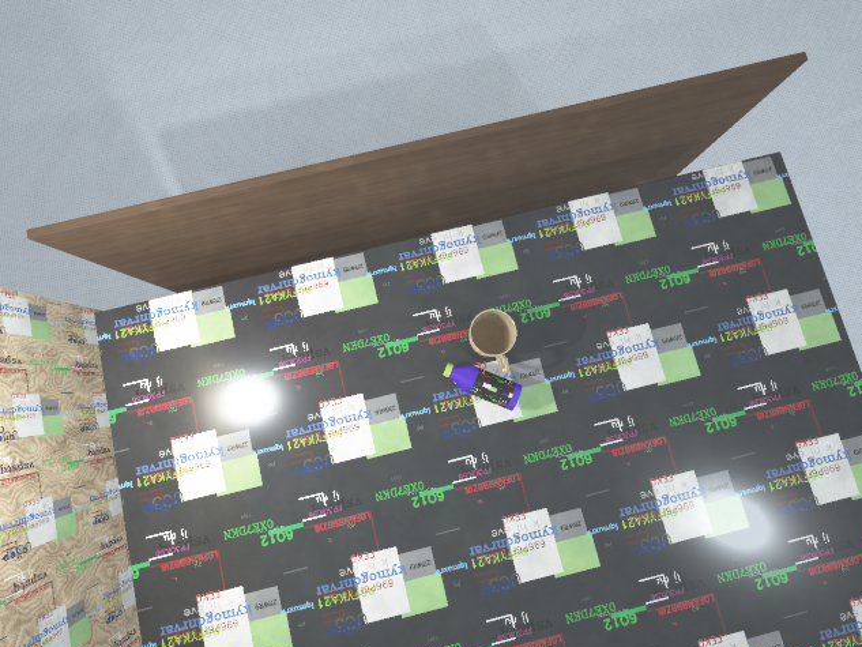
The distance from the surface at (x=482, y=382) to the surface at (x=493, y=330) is 0.133m.
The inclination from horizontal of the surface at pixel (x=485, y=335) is 0 degrees.
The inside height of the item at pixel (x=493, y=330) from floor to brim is 0.096m.
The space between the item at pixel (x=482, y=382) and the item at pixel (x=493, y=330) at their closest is 0.013m.
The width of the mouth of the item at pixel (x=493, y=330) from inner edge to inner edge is 0.092m.
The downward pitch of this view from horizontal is 82 degrees.
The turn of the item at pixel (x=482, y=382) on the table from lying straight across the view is 22 degrees.
